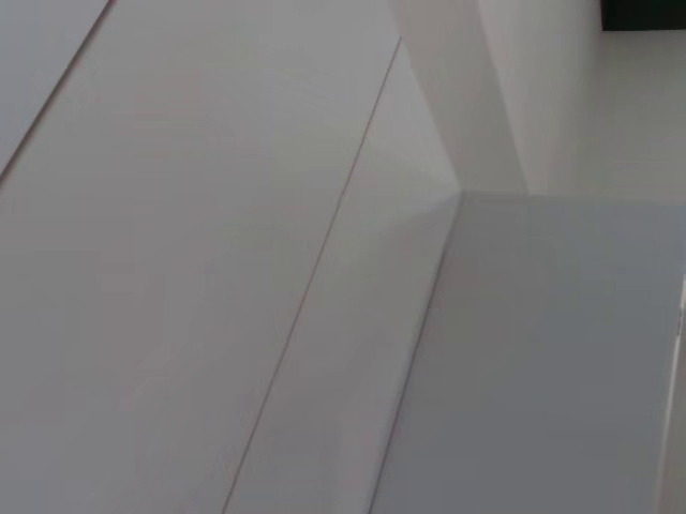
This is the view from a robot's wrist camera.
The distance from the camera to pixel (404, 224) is 1.036 meters.
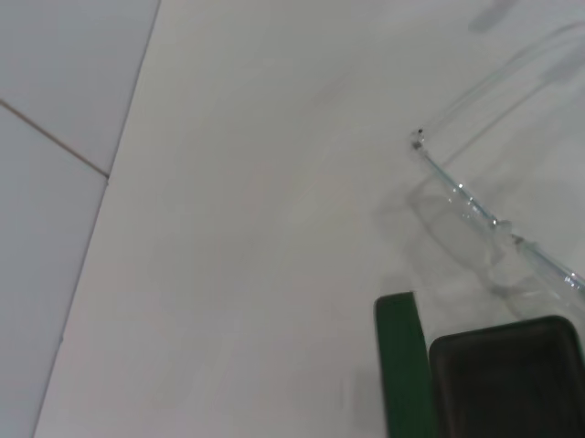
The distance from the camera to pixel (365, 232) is 0.332 meters.
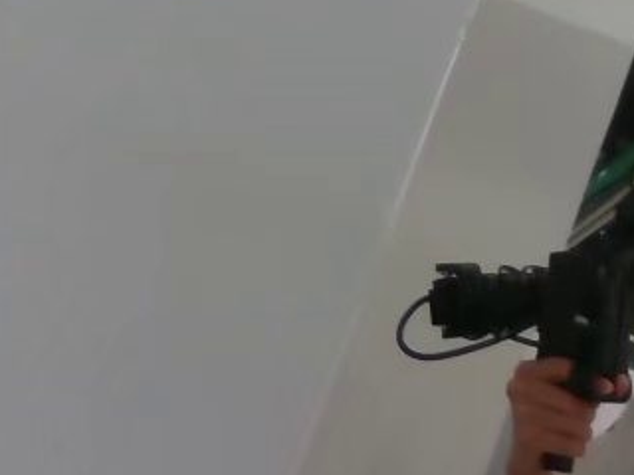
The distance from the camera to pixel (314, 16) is 0.930 meters.
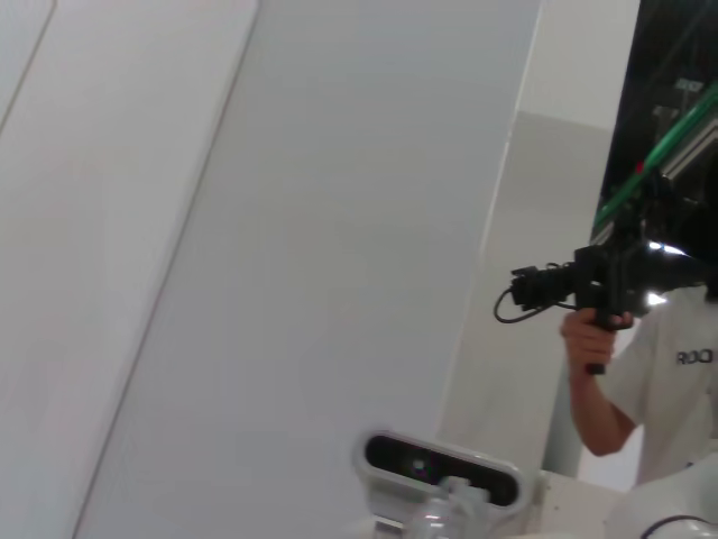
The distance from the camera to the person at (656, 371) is 1.130 meters.
